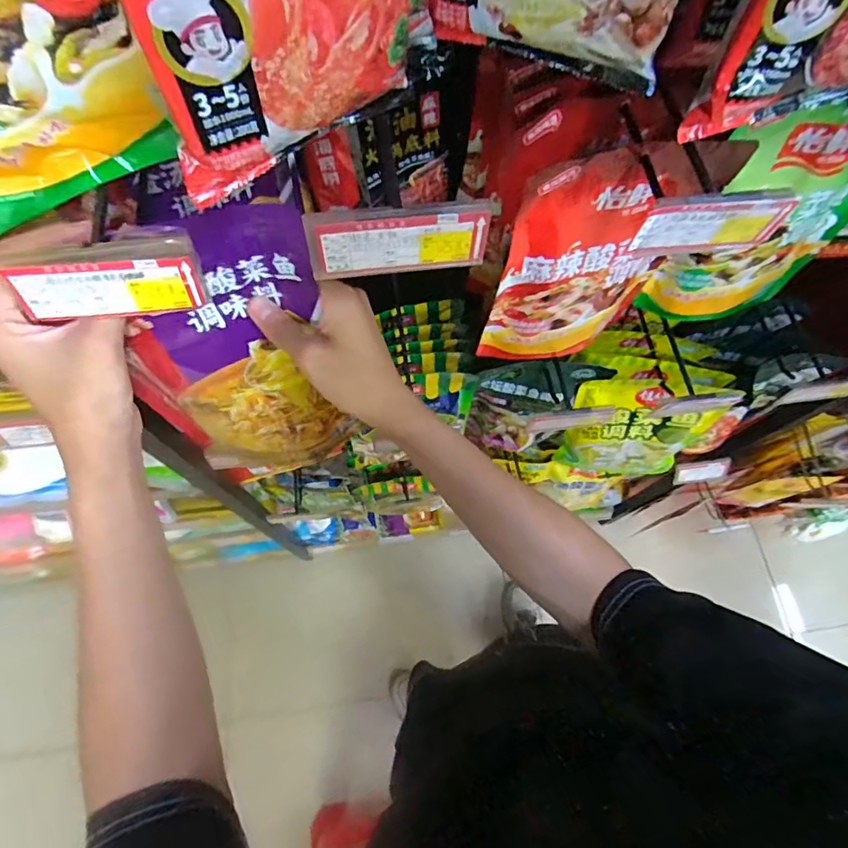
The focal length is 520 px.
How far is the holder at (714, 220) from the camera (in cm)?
31.4
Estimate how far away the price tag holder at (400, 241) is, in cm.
29.0
